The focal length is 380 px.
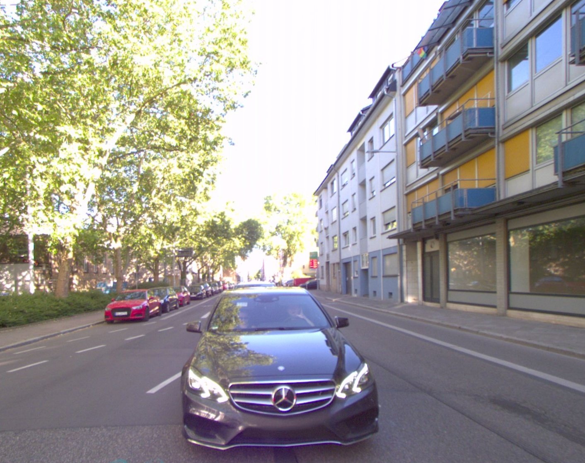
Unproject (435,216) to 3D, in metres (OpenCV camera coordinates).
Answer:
(5.47, -0.46, 15.89)

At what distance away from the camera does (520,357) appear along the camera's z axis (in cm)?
839

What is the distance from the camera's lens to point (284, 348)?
13.1 ft

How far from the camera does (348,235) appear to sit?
1399 inches

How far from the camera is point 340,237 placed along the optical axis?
37.4 meters

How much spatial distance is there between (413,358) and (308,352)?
202 inches

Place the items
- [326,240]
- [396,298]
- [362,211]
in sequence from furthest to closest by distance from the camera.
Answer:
[326,240]
[362,211]
[396,298]

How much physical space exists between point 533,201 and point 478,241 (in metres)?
5.36

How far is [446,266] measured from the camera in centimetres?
1776

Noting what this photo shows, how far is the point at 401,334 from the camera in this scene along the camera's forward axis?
459 inches

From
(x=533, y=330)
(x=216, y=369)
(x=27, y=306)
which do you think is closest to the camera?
(x=216, y=369)

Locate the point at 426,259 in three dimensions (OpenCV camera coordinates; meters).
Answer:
(6.50, 1.50, 19.74)

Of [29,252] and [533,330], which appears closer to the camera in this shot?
[533,330]

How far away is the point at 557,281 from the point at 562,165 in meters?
10.7

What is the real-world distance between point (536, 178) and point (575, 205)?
5.82ft

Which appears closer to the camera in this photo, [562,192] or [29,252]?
[562,192]

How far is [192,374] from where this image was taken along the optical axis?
330 cm

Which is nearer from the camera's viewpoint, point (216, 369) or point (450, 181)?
point (216, 369)

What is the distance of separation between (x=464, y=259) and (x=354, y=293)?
1540cm

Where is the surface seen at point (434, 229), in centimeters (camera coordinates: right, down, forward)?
(589, 3, 1711)

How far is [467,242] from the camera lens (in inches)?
704

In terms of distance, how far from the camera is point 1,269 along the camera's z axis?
37041 mm

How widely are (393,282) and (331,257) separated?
60.7 ft
